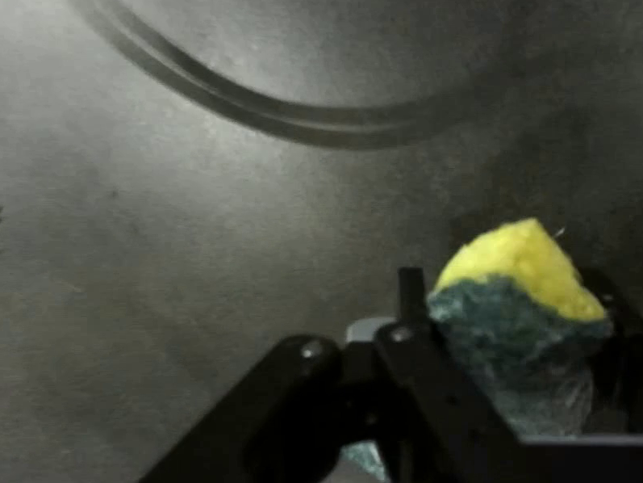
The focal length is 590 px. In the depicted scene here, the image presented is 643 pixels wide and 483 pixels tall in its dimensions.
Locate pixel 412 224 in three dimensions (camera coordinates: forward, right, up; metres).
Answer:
(0.186, 0.029, 0.006)

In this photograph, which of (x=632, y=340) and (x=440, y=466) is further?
(x=632, y=340)

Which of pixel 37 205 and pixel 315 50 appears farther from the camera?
pixel 37 205

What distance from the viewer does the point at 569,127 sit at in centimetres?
15.9

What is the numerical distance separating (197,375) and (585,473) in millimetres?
179

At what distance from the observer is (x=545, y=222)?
173 mm

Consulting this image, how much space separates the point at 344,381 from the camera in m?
0.12

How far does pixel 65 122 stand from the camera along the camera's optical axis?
208 millimetres

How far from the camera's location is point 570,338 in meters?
0.13

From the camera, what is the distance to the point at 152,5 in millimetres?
181

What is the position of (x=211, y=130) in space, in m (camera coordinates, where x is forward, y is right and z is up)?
(0.193, -0.034, 0.035)

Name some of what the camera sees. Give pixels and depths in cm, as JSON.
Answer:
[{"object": "sponge", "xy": [520, 324], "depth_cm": 12.9}]

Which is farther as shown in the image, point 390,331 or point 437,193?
point 437,193

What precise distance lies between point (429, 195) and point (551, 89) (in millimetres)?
47

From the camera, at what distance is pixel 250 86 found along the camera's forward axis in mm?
183

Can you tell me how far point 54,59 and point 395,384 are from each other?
0.16 meters

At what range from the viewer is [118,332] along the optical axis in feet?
0.80
